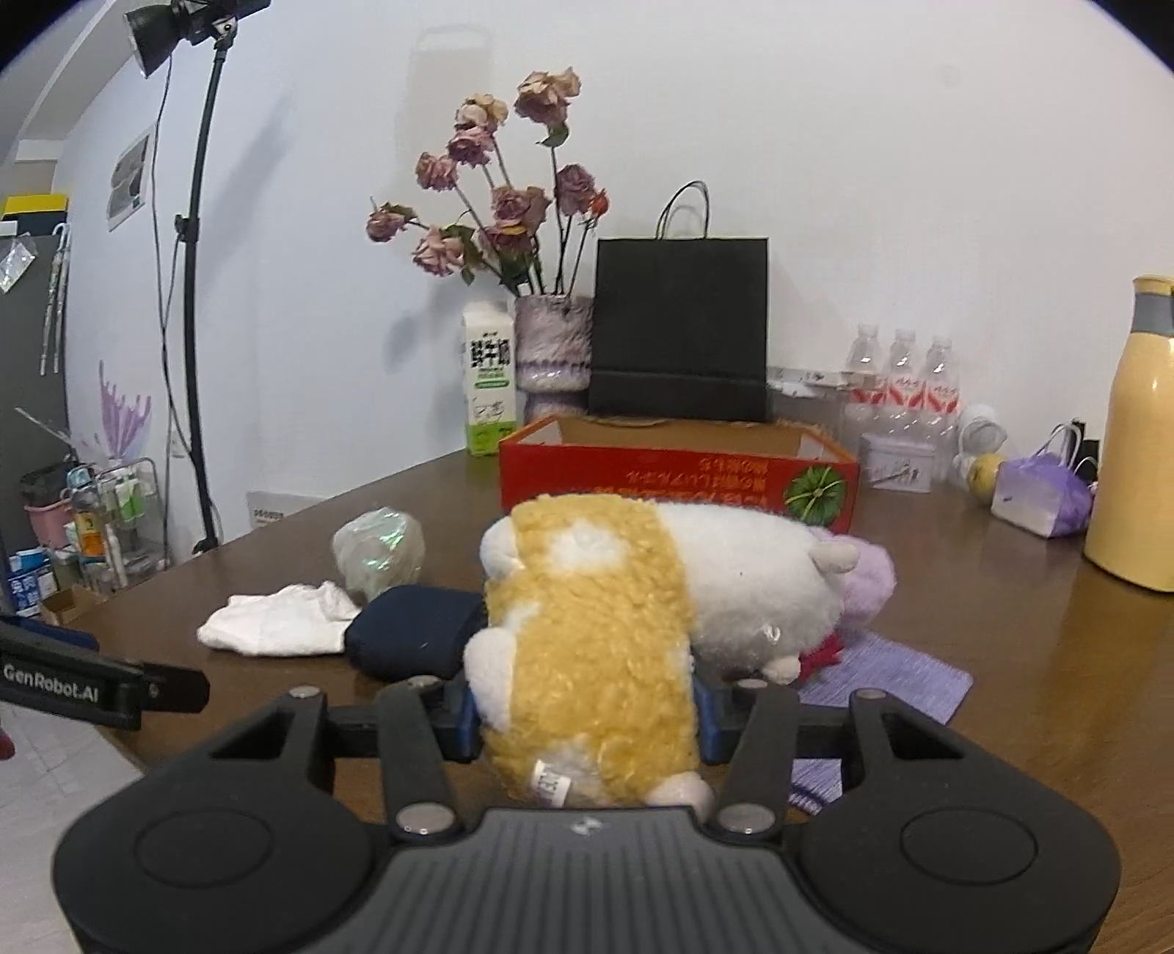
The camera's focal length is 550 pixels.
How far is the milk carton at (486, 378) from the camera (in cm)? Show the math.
Actual span ≈ 7.7 cm
Opposite edges: (464, 379), (515, 377)
Span in the image = √((515 - 464)² + (379 - 377)²) = 51 px
Distance = focal length × actual span / span in the image = 550 × 7.7 / 51 = 83.0 cm
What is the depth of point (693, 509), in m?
0.155
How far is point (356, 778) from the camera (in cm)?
18.8
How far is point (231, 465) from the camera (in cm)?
125.0
